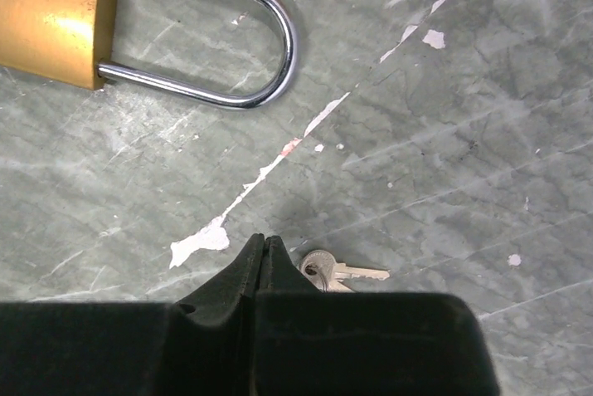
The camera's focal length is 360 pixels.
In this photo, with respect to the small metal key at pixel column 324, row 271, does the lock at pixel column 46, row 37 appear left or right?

left

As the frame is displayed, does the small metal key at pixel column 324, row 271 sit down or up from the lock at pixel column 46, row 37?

down

